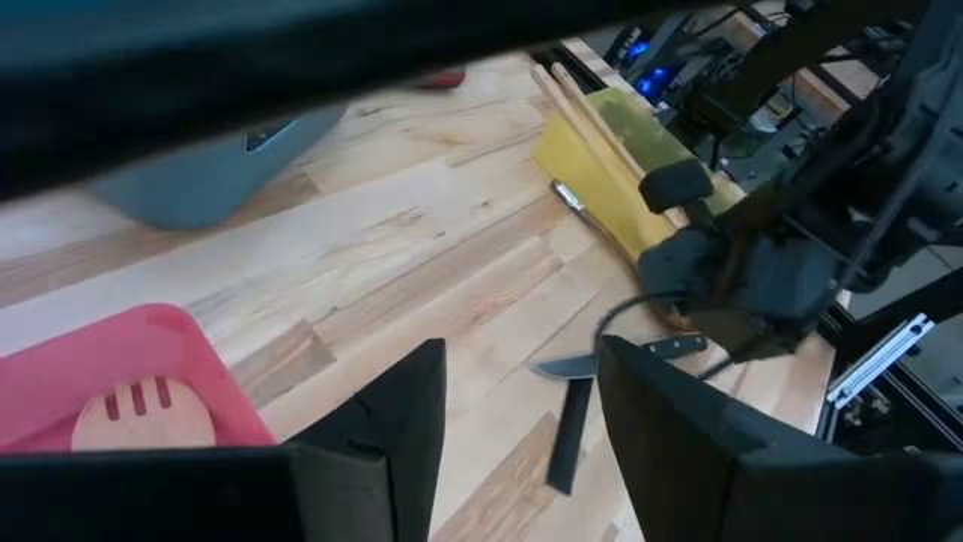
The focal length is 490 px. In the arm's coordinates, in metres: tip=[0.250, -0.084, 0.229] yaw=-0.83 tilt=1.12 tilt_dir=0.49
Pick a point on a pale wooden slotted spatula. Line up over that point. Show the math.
Pale wooden slotted spatula: at (136, 414)
Going straight down, the gripper lands: below the picture
Gap right in the picture ≈ -0.109 m
Gap up in the picture ≈ 0.060 m
Picture right, in the arm's axes = (cos(yaw), sin(yaw)) = (cos(-0.83), sin(-0.83)) = (0.675, -0.738)
Picture up, in the arm's axes = (-sin(yaw), cos(yaw)) = (0.738, 0.675)
Move = gap right * picture right + gap up * picture up = -0.109 * (0.675, -0.738) + 0.060 * (0.738, 0.675) = (-0.029, 0.121) m
Target = tip + move = (0.250, -0.084) + (-0.029, 0.121) = (0.221, 0.037) m
Length of the move = sqrt((-0.029)^2 + 0.121^2) = 0.124 m
Already lined up (within 0.02 m)? 0.124 >= 0.02, so no
